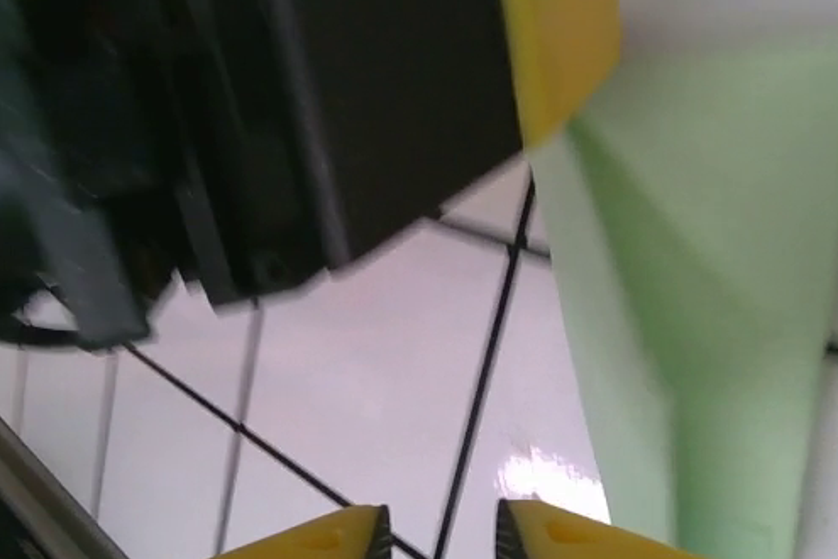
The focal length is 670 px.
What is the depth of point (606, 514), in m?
0.167
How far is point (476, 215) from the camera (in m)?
0.187
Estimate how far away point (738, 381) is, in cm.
14.6
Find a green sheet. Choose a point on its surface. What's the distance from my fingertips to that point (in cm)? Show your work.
Where the fingertips would meet: at (444, 537), depth ≈ 9.3 cm
Green sheet: at (713, 156), depth ≈ 14.8 cm
Ahead = object depth − fingertip depth = 14.8 − 9.3 = 5.5 cm
Right of the fingertips ≈ 6.1 cm
Down from the fingertips ≈ -6.4 cm
Total distance = √(ahead² + right² + down²) = √(5.5² + 6.1² + (-6.4)²) = 10.4 cm
